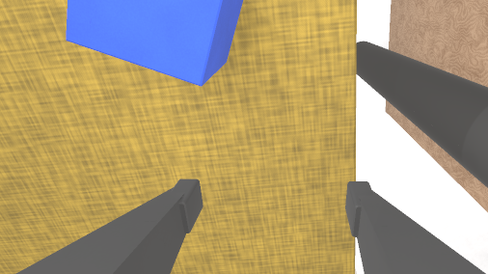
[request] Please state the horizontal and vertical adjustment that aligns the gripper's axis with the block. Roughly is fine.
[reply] left: 57 mm and up: 69 mm
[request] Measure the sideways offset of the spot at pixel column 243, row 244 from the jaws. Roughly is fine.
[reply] left: 42 mm
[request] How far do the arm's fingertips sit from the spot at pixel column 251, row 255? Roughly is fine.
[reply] 196 mm
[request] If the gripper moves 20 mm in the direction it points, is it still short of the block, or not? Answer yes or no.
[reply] yes
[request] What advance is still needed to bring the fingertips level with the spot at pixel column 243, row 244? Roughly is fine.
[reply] 114 mm
